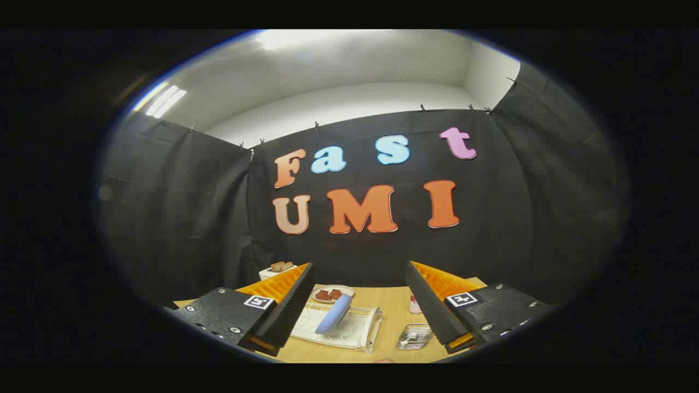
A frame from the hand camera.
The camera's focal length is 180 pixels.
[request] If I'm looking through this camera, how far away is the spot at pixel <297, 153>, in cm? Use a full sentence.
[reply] From the lens, the spot at pixel <297, 153> is about 107.3 cm away.
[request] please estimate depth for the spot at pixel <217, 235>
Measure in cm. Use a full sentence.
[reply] The distance between the lens and the spot at pixel <217, 235> is 89.5 cm.
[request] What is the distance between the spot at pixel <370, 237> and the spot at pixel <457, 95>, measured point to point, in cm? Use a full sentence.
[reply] The distance of the spot at pixel <370, 237> from the spot at pixel <457, 95> is about 203.0 cm.
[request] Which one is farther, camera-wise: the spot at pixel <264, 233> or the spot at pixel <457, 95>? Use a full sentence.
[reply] Between the spot at pixel <457, 95> and the spot at pixel <264, 233>, the one that lies farther from the camera is the spot at pixel <457, 95>.
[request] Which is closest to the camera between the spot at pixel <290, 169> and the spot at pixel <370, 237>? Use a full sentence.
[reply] Between the spot at pixel <290, 169> and the spot at pixel <370, 237>, the lens is nearest to the spot at pixel <370, 237>.
